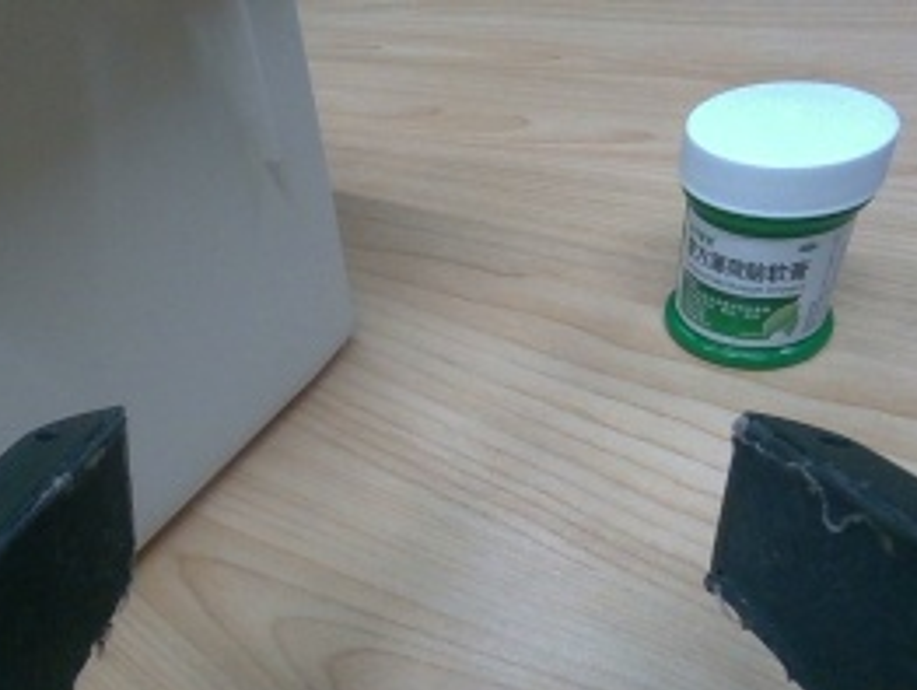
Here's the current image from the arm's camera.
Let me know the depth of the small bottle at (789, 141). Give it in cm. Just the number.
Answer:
15.7
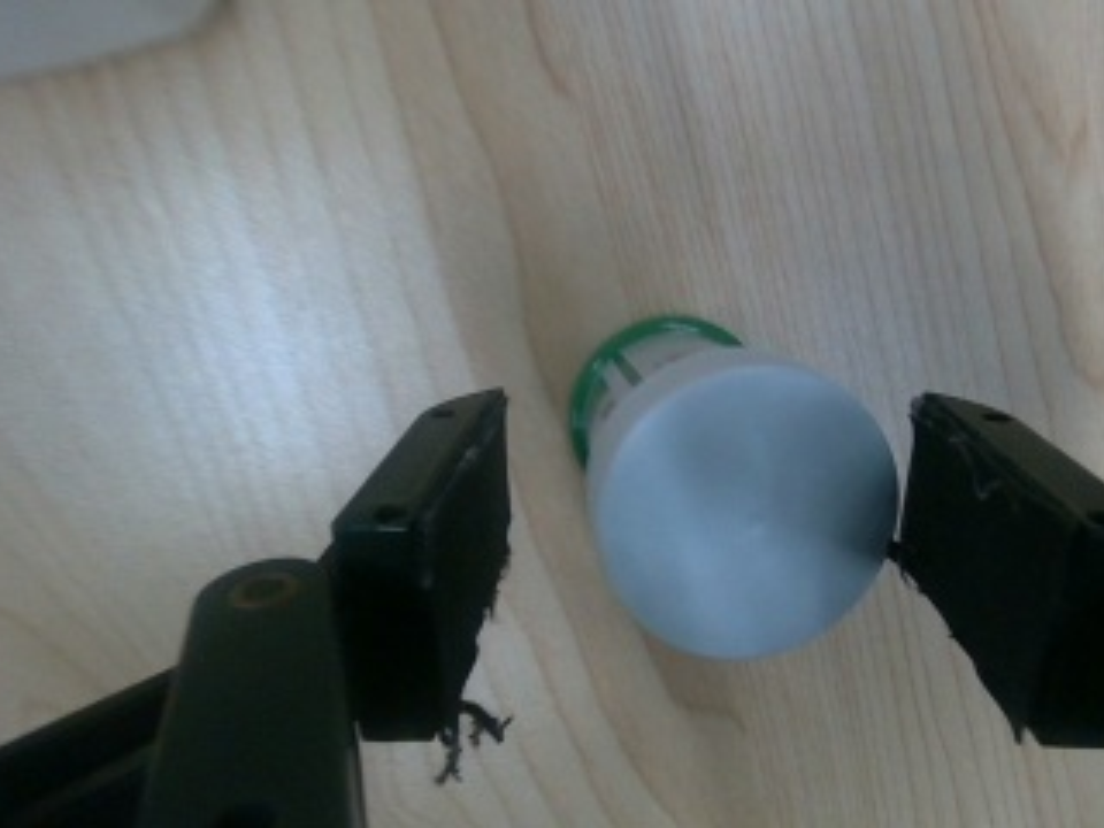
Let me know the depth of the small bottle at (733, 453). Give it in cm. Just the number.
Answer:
9.4
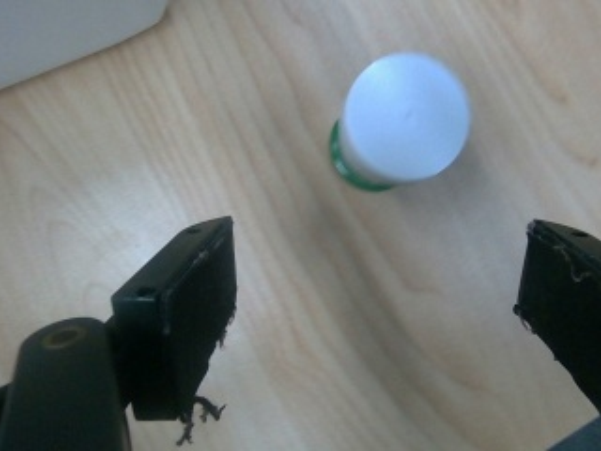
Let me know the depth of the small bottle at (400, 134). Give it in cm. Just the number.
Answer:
12.9
